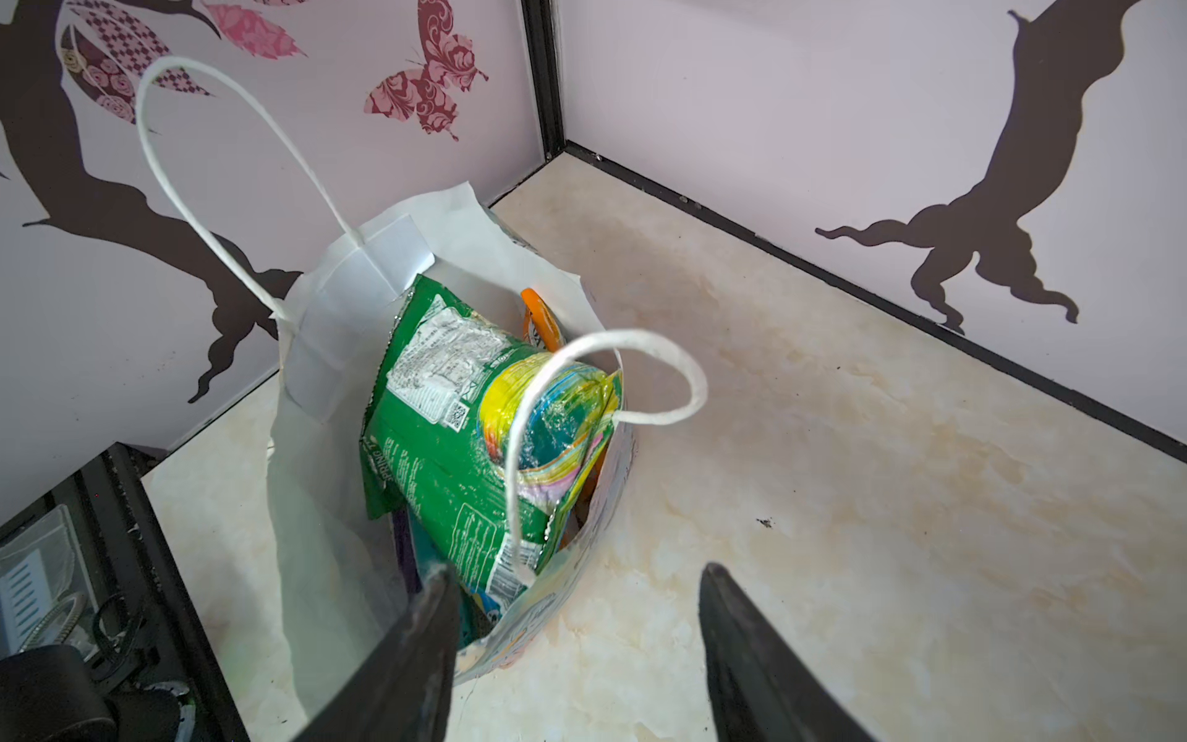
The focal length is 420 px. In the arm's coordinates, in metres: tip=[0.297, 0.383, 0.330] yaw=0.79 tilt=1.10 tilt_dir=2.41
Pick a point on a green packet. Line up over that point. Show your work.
Green packet: at (459, 369)
Going straight down, the gripper lands at: (607, 654)
Gap right in the picture ≈ -0.063 m
Gap up in the picture ≈ 0.105 m
Picture right, in the arm's axes = (cos(yaw), sin(yaw)) = (cos(0.79), sin(0.79)) = (0.704, 0.710)
Picture up, in the arm's axes = (-sin(yaw), cos(yaw)) = (-0.710, 0.704)
Move = gap right × picture right + gap up × picture up = -0.063 × (0.704, 0.710) + 0.105 × (-0.710, 0.704) = (-0.119, 0.029) m
Goal = tip + move = (0.297, 0.383) + (-0.119, 0.029) = (0.178, 0.412) m
Distance to move = √((-0.119)² + 0.029²) = 0.122 m
Lined up to begin with (within 0.02 m)? 0.122 ≥ 0.02, so no
